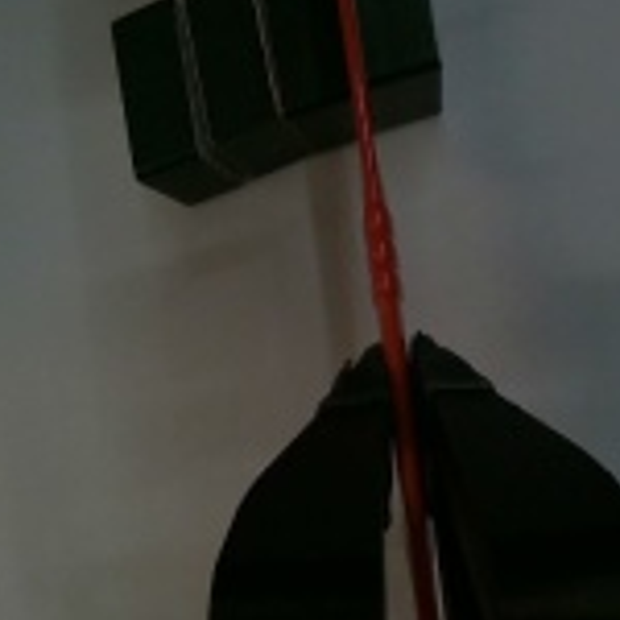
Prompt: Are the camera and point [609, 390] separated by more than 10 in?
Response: No

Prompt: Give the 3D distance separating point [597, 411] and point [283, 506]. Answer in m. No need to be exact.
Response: 0.15 m

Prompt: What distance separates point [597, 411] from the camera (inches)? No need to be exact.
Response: 8 in

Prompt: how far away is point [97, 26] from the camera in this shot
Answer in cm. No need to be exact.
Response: 25 cm

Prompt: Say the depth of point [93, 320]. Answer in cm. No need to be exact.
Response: 24 cm

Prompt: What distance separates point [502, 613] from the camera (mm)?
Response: 70 mm

